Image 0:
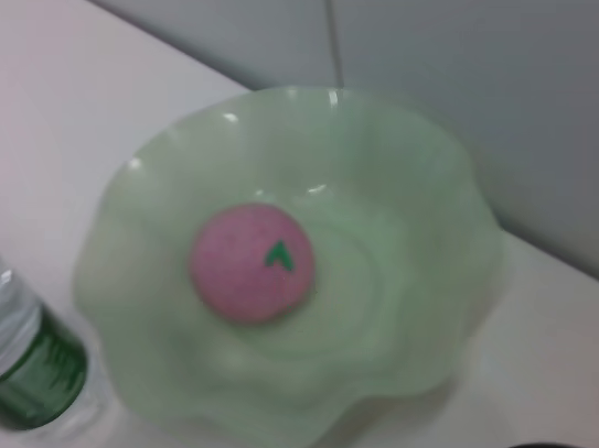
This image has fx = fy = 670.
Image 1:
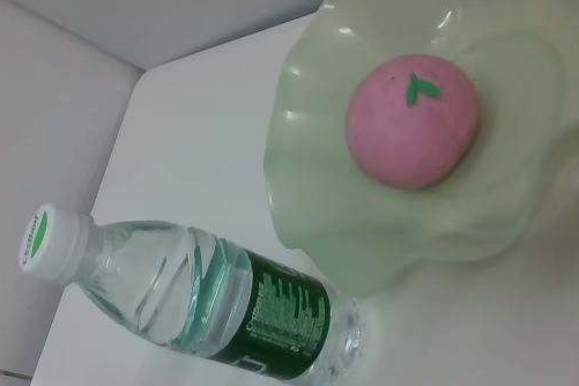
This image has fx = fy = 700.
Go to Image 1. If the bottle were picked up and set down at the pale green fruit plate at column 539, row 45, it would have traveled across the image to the right.
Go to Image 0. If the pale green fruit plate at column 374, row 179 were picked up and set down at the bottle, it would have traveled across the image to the left.
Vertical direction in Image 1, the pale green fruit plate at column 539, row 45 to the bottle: down.
